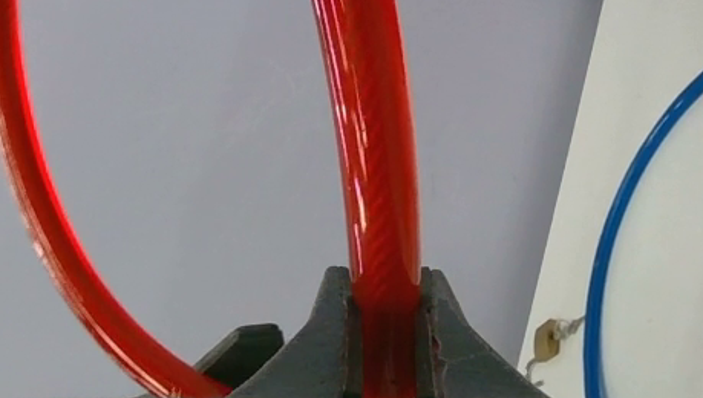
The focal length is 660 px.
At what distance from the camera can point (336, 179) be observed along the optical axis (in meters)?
0.76

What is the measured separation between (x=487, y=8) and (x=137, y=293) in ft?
1.70

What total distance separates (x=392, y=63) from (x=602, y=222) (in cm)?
57.8

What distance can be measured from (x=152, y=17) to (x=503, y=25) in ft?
1.33

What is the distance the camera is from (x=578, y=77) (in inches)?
31.83

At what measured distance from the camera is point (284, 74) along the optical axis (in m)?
0.76

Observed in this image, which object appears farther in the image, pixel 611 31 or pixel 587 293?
pixel 611 31

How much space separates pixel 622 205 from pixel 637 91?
0.12 m

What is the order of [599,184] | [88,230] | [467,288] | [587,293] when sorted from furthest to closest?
1. [467,288]
2. [88,230]
3. [599,184]
4. [587,293]

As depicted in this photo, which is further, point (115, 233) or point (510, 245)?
point (510, 245)

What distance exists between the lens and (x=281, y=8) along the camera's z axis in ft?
2.49

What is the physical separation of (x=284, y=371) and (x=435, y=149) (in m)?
0.70

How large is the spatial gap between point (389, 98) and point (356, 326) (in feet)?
0.12

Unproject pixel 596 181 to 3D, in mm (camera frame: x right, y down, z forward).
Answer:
(253, -18, 664)

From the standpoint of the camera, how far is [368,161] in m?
0.10

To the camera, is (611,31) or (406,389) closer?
(406,389)

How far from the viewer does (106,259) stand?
71.4cm

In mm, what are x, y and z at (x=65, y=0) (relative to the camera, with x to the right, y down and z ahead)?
(-302, -211, 727)

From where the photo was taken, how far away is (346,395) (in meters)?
0.08

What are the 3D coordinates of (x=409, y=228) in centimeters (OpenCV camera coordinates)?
(1.0, 0.5, 10.9)

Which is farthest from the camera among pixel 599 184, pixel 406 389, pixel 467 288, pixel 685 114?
pixel 467 288

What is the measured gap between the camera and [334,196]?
29.66 inches

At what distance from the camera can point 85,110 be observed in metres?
0.72
